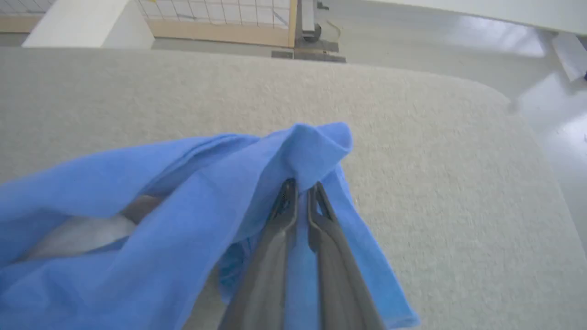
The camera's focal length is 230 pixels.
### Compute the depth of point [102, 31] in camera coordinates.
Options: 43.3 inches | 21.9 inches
21.9 inches

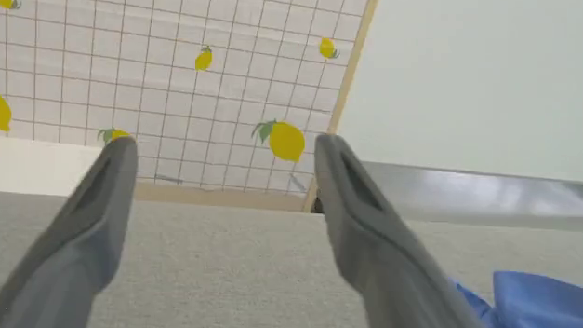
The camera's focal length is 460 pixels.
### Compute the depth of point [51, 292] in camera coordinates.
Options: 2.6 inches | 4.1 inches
2.6 inches

